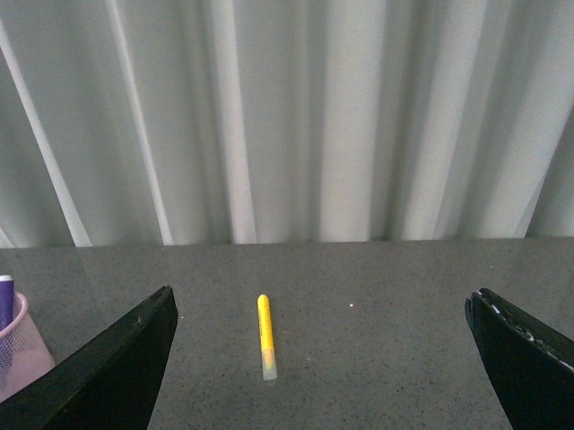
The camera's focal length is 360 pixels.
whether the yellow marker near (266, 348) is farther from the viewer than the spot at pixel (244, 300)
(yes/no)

No

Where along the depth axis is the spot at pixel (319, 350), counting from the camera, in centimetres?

44.2 centimetres

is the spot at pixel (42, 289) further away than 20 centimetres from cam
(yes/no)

Yes

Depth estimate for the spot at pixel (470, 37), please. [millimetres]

481 millimetres

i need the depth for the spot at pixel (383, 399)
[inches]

15.1 inches

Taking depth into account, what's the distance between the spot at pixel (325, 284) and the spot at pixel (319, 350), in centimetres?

13.0 centimetres

